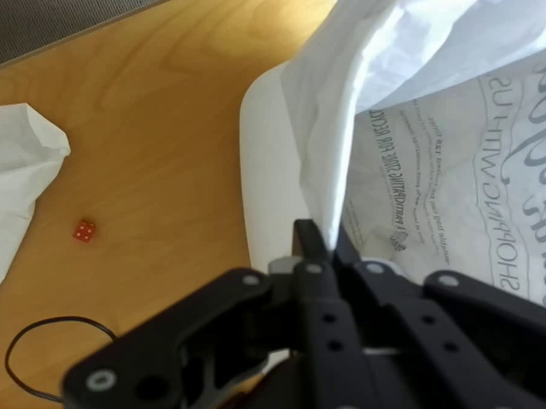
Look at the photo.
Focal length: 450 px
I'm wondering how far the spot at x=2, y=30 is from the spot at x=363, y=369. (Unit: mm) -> about 1178 mm
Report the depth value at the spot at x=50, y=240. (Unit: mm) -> about 405 mm
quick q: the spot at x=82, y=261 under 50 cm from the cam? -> yep
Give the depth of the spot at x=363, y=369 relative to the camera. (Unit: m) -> about 0.082 m
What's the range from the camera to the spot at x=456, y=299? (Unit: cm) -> about 11.7 cm
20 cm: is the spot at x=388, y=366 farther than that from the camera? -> nope
